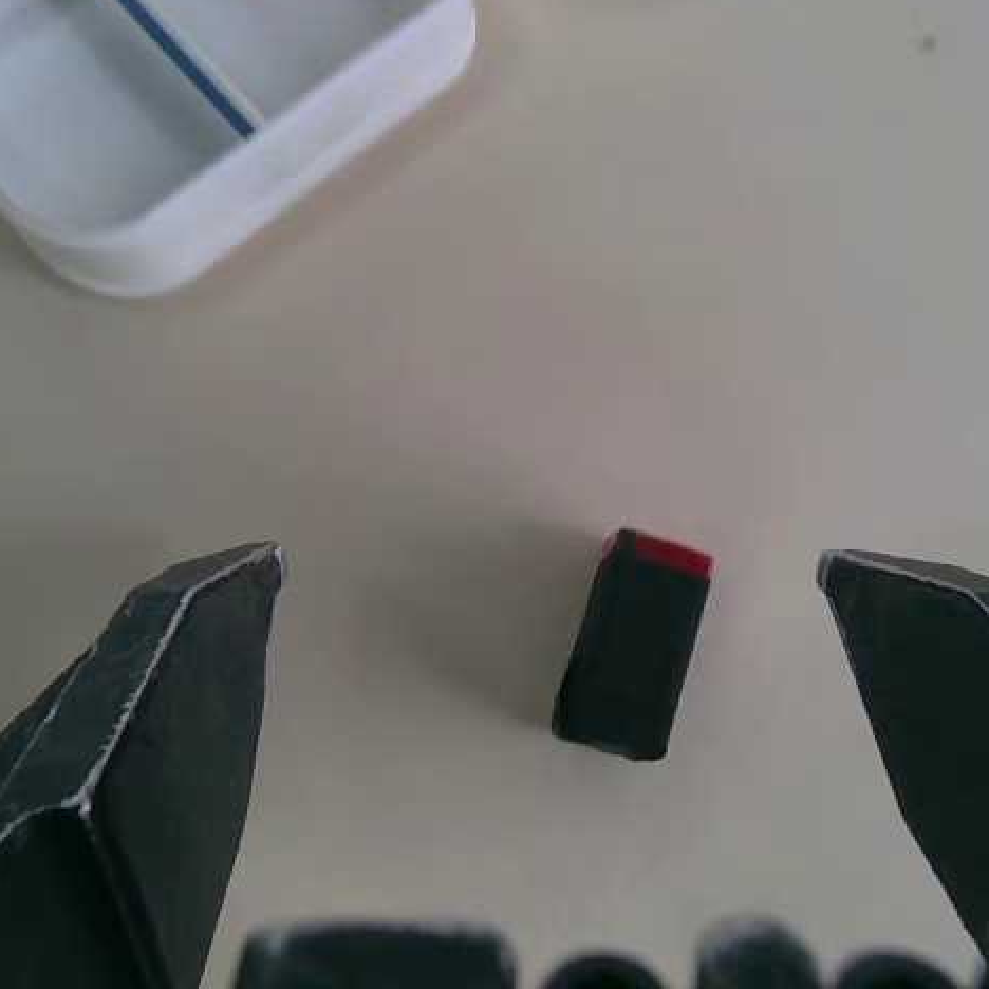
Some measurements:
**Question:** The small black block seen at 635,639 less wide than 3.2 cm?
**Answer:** Yes.

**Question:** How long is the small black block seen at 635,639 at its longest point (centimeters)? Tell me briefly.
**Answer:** around 3.0 cm

